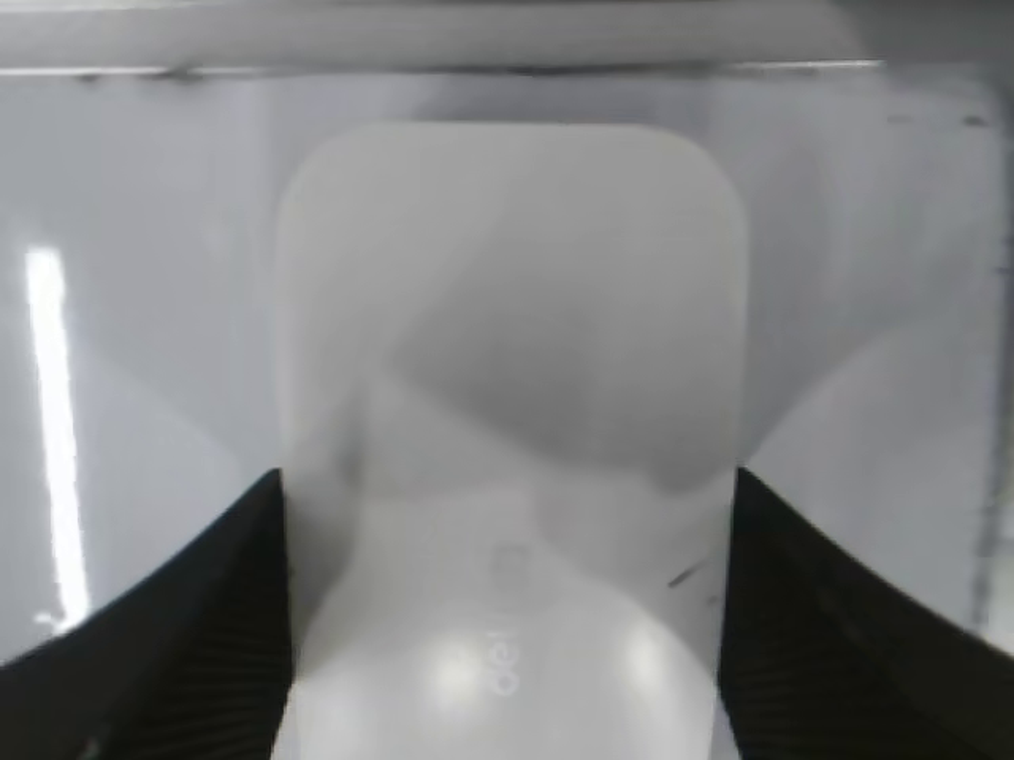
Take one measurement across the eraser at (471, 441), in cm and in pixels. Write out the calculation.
True size ≈ 5.8 cm
Endpoints: (287, 441), (735, 441)
Size in the image = 735 - 287 = 448 px
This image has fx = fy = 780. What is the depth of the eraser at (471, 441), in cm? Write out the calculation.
Distance from the camera = focal length × true size / size in the image = 780 × 5.8 / 448 = 10.1 cm
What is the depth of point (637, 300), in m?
0.097
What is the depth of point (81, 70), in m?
0.113
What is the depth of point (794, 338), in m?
0.117
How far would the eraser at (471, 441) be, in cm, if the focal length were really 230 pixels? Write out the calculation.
Distance from the camera = focal length × true size / size in the image = 230 × 5.8 / 448 = 3.0 cm
